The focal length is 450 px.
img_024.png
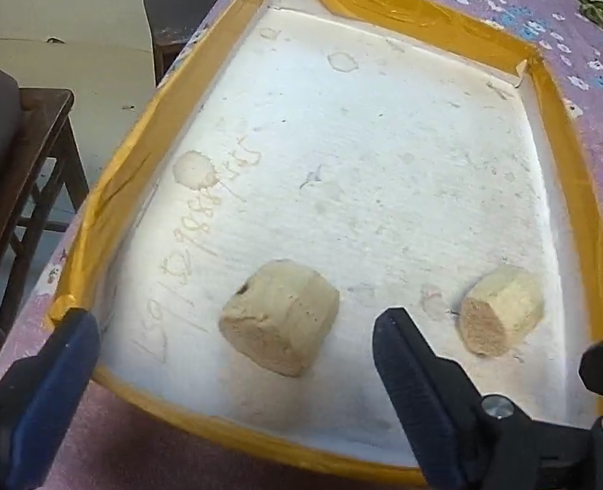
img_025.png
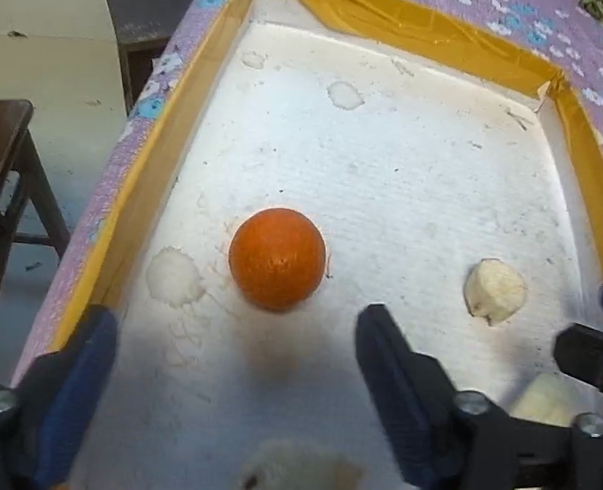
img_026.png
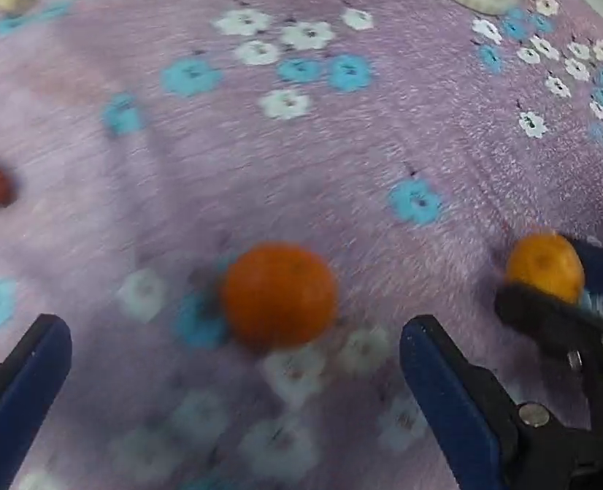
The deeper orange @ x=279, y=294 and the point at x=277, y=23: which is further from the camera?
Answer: the point at x=277, y=23
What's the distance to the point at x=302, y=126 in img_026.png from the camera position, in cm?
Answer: Close to 18.7 centimetres.
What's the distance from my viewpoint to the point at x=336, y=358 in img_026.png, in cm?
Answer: Around 15.1 centimetres.
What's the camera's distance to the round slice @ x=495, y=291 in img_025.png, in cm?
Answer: It's roughly 17.9 centimetres from the lens.
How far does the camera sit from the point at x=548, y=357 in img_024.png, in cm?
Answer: I'd estimate 19.3 centimetres.
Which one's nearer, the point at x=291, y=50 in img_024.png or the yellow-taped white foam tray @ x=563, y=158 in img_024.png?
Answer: Looks like the yellow-taped white foam tray @ x=563, y=158 in img_024.png.
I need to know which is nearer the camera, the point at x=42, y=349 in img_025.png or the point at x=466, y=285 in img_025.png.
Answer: The point at x=42, y=349 in img_025.png sits closer.
